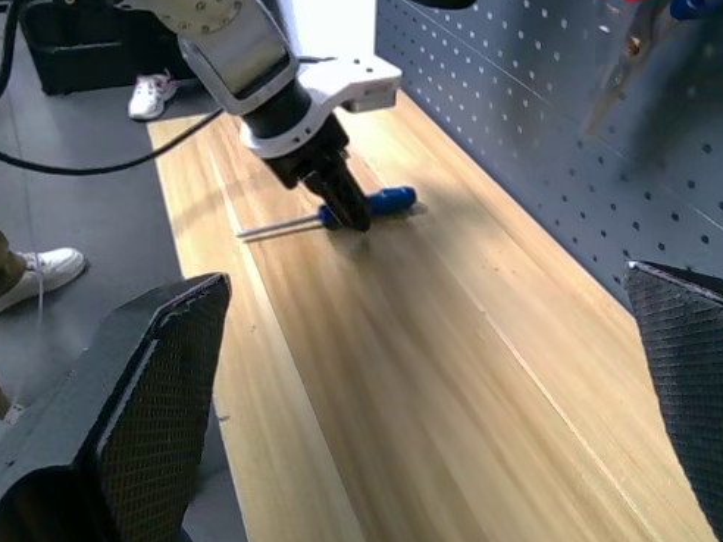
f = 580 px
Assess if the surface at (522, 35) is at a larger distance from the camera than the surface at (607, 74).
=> Yes
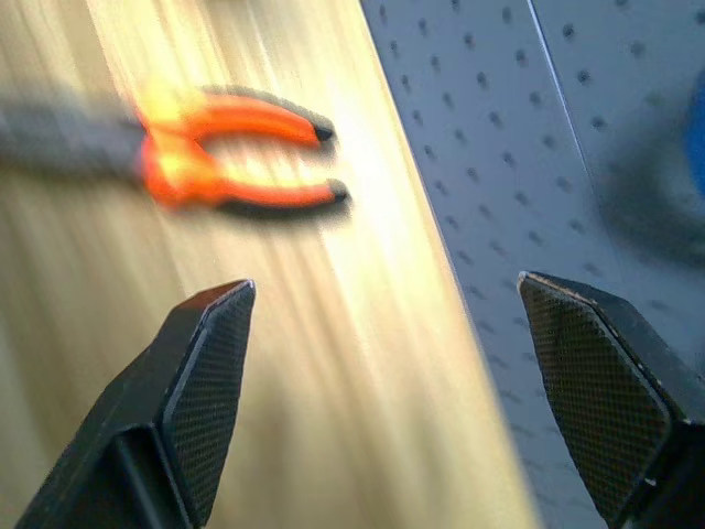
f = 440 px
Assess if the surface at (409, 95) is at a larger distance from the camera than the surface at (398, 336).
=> Yes
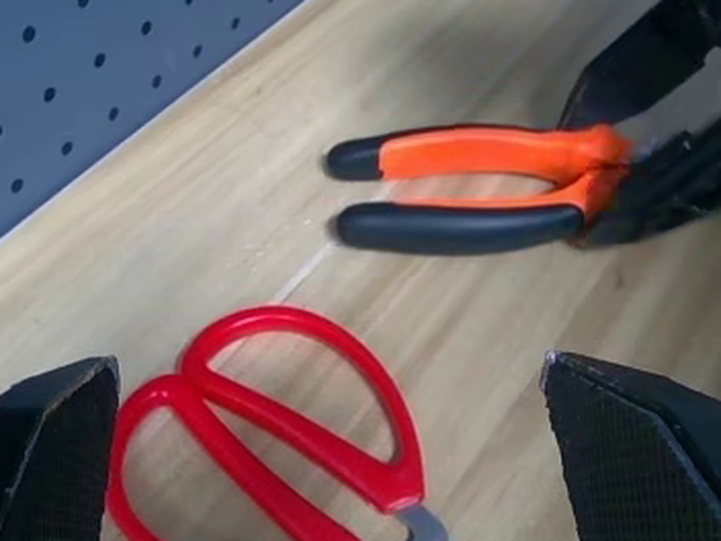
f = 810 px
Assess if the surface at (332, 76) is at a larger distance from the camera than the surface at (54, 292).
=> Yes
